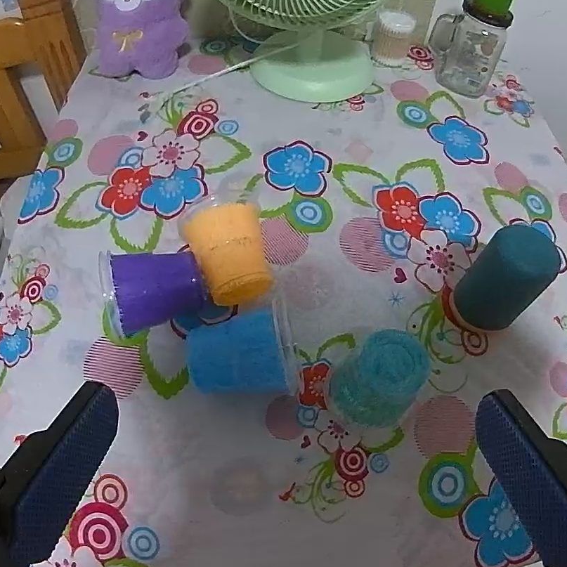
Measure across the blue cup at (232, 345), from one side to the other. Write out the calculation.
Actual span ≈ 5.6 cm
Edges: (226, 320), (244, 393)
Apparent span = √((244 - 226)² + (393 - 320)²) = 75 px
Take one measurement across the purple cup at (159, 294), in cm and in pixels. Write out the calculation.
Actual span ≈ 5.7 cm
Edges: (152, 252), (164, 322)
Apparent span = √((164 - 152)² + (322 - 252)²) = 71 px
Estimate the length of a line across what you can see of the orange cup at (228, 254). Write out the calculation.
Actual span ≈ 5.8 cm
Edges: (196, 261), (264, 247)
Apparent span = √((264 - 196)² + (261 - 247)²) = 69 px
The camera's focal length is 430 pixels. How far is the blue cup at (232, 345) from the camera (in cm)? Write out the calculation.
Distance = focal length · actual span / apparent span = 430 · 5.6 / 75 = 32.1 cm
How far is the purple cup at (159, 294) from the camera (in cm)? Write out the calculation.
Distance = focal length · actual span / apparent span = 430 · 5.7 / 71 = 34.5 cm
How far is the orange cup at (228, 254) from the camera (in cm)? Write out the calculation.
Distance = focal length · actual span / apparent span = 430 · 5.8 / 69 = 36.1 cm
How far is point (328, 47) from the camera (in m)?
0.56
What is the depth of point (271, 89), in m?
0.54
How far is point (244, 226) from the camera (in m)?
0.36
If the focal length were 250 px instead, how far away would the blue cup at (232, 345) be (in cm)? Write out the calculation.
Distance = focal length · actual span / apparent span = 250 · 5.6 / 75 = 18.7 cm
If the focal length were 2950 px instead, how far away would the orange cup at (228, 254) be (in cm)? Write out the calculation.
Distance = focal length · actual span / apparent span = 2950 · 5.8 / 69 = 248.0 cm
